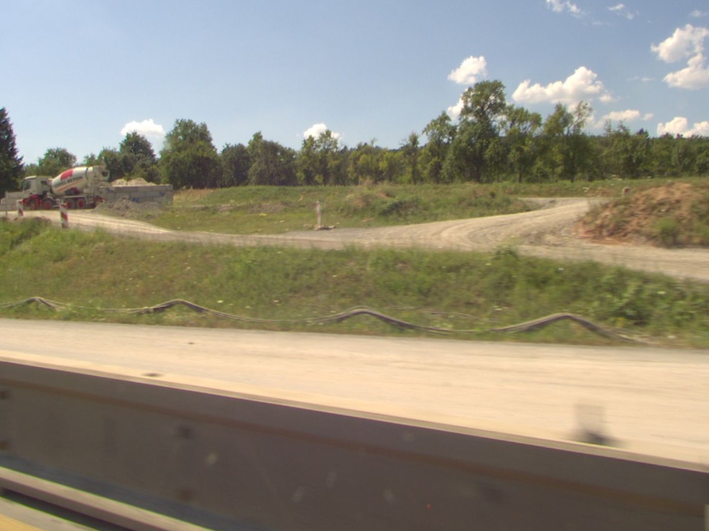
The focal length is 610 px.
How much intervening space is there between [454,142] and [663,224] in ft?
199

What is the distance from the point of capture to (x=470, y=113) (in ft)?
264

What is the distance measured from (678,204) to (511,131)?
56.1 m

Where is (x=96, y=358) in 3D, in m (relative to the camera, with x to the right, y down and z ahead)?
(-3.53, 1.22, 8.12)

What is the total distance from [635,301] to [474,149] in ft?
221

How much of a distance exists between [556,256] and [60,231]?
18.4 m

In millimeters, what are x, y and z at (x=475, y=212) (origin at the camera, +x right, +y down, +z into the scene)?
(6142, -2625, 32004)

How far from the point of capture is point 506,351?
30.4 ft

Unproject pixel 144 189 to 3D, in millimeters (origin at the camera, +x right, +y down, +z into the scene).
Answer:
(-23372, -8097, 65830)

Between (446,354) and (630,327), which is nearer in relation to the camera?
(446,354)

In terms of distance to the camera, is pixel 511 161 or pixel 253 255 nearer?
pixel 253 255

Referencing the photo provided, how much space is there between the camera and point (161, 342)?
377 inches

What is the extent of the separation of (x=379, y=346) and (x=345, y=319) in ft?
8.04

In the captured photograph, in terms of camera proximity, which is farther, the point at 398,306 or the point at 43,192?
the point at 43,192

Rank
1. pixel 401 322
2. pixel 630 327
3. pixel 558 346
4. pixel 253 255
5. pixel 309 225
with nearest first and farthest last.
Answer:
pixel 558 346, pixel 630 327, pixel 401 322, pixel 253 255, pixel 309 225

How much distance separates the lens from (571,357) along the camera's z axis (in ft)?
28.8

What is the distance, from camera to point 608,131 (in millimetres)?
69077

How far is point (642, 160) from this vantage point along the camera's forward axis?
67.2 m

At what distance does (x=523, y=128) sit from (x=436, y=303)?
64610 mm

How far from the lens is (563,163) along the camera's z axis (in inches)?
2758

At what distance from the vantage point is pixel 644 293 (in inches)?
518

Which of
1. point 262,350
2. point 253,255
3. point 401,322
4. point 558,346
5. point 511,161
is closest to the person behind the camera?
point 262,350

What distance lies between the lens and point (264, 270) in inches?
674
